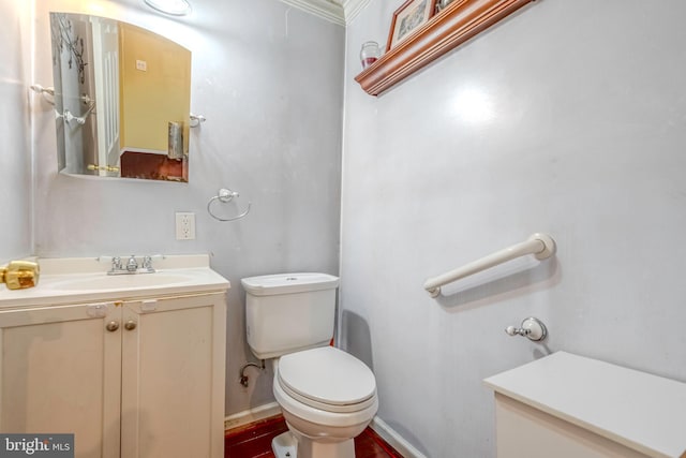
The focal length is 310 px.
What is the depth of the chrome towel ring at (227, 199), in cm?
156.0
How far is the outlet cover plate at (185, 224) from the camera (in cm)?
148.1
